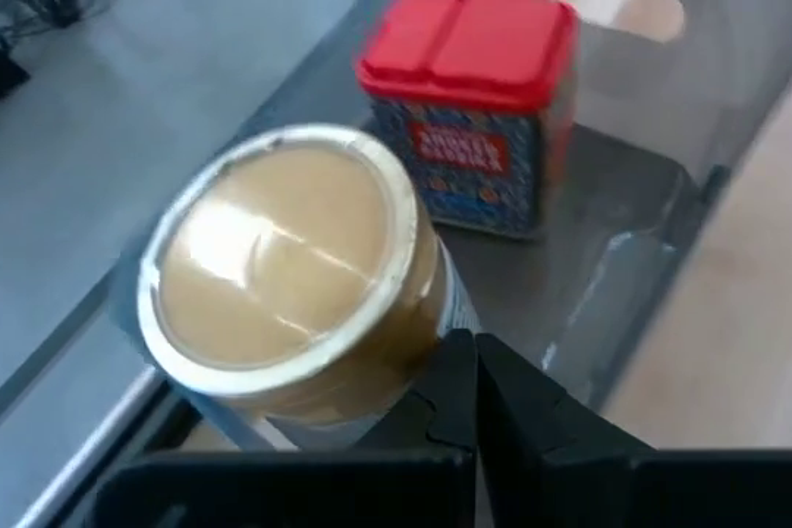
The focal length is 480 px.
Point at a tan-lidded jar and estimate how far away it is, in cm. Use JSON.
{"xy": [302, 298], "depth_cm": 8.7}
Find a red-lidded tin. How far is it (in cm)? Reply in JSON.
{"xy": [465, 68], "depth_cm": 14.2}
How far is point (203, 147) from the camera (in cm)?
157.1
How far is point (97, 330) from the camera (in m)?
1.321
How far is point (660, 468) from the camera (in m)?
0.035
